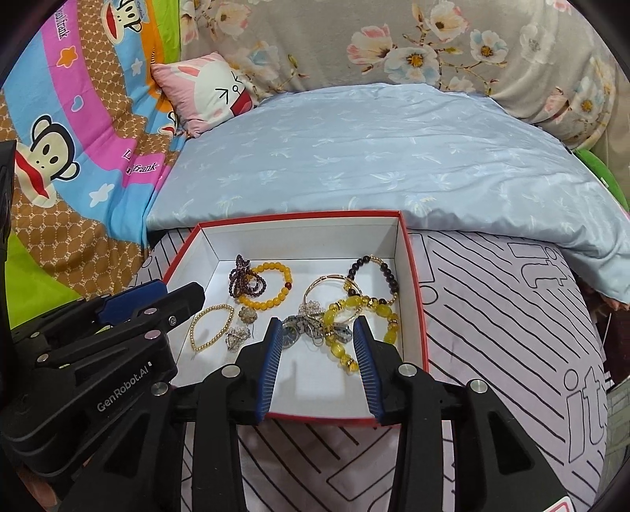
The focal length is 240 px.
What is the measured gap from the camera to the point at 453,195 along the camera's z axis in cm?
27.8

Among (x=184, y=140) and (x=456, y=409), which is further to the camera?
(x=184, y=140)

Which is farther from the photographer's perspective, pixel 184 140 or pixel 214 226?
pixel 184 140

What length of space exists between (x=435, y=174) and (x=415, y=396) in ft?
1.123

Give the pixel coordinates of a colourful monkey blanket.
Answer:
[58,150]

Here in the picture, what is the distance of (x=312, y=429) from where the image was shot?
163 mm

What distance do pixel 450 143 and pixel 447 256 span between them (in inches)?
11.91

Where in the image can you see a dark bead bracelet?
(378, 268)

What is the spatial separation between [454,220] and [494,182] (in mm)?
142

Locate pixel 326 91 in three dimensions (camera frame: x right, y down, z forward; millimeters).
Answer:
(39, -675, 777)

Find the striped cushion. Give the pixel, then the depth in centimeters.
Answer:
(512, 335), 17.7 centimeters

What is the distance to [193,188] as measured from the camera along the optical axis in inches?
15.50

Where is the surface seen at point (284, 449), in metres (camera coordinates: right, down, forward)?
(-0.025, 0.146, 0.153)

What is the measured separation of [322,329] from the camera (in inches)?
8.43

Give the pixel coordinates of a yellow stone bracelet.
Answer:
(354, 311)

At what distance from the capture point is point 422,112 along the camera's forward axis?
0.567 m

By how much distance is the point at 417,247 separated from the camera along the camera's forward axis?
274 mm

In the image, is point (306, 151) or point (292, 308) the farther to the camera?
point (306, 151)

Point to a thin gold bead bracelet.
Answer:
[208,329]

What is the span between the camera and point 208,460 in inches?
1.59

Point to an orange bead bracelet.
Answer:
(275, 301)

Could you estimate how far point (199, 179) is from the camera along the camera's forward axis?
415 mm

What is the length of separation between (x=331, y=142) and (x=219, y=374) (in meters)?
0.463
